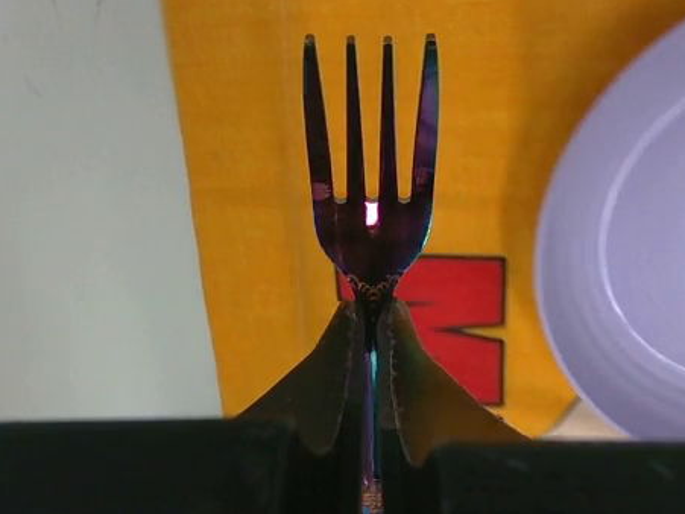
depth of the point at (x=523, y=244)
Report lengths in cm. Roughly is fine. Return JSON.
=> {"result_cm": 24}
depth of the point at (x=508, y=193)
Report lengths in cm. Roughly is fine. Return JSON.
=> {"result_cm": 24}
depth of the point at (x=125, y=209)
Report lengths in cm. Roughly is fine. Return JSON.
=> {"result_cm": 27}
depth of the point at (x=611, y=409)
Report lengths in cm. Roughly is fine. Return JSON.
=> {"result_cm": 24}
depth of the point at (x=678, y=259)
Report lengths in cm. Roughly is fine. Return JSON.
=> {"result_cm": 23}
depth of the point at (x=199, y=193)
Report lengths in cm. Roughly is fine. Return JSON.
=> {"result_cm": 26}
